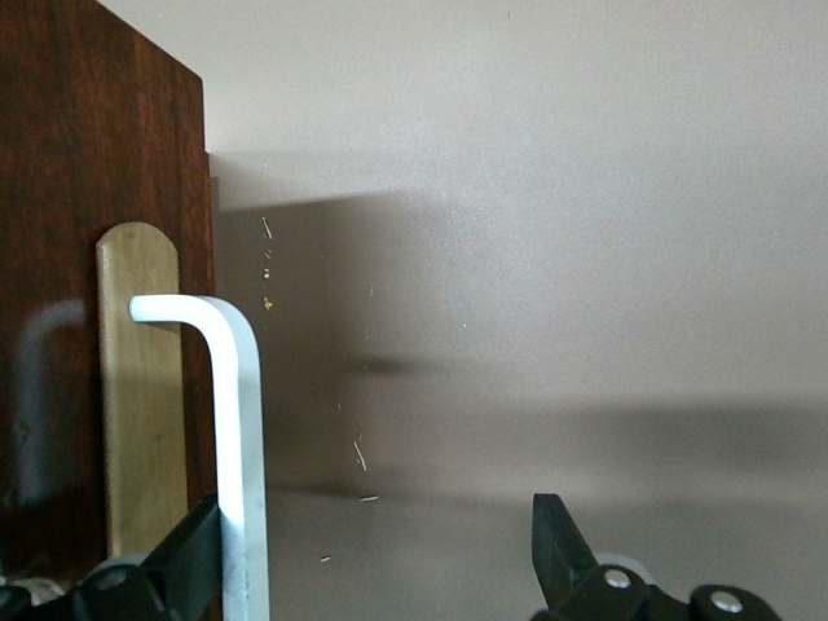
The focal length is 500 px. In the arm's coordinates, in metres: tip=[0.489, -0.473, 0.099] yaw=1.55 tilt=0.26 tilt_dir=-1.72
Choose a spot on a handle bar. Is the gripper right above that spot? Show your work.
Handle bar: pixel (239, 427)
Where the gripper would land: (450, 419)
Gap right in the picture ≈ -0.028 m
Gap up in the picture ≈ 0.034 m
Picture right, in the arm's axes = (cos(yaw), sin(yaw)) = (cos(1.55), sin(1.55)) = (0.021, 1.000)
Picture up, in the arm's axes = (-sin(yaw), cos(yaw)) = (-1.000, 0.021)
Move = gap right × picture right + gap up × picture up = -0.028 × (0.021, 1.000) + 0.034 × (-1.000, 0.021) = (-0.035, -0.027) m
New position = tip + move = (0.489, -0.473) + (-0.035, -0.027) = (0.454, -0.500) m
Distance to move = √((-0.035)² + (-0.027)²) = 0.044 m
Lined up (within 0.02 m)? 0.044 ≥ 0.02, so no
